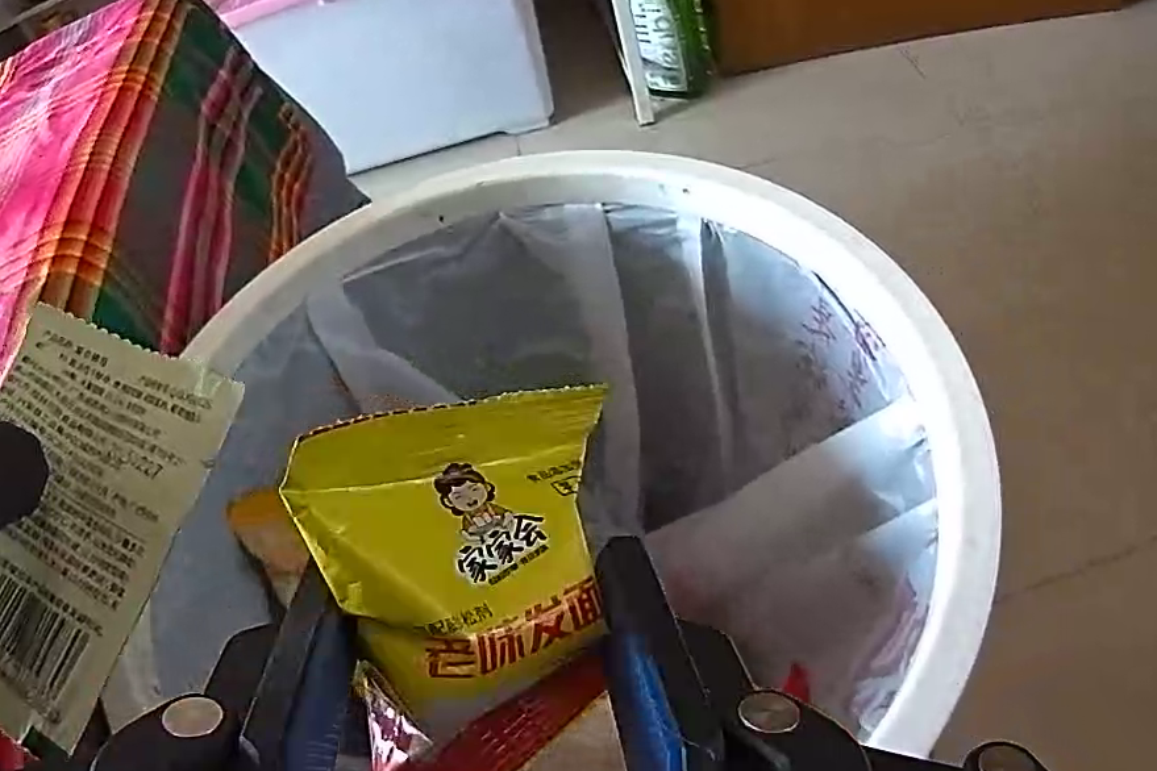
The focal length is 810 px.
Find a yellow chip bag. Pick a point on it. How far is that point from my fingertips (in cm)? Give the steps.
Where the fingertips would meet: at (478, 586), depth ≈ 12.9 cm
Yellow chip bag: at (444, 530), depth ≈ 10.2 cm
Forward = object depth - fingertip depth = 10.2 - 12.9 = -2.7 cm
Right of the fingertips ≈ -0.5 cm
Down from the fingertips ≈ -1.5 cm
Straight-line distance = sqrt(forward^2 + right^2 + down^2) = sqrt((-2.7)^2 + (-0.5)^2 + (-1.5)^2) = 3.1 cm
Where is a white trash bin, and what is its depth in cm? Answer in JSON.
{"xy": [757, 340], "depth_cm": 26.2}
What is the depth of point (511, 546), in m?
0.10
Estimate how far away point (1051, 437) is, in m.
0.60
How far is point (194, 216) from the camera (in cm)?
35.5
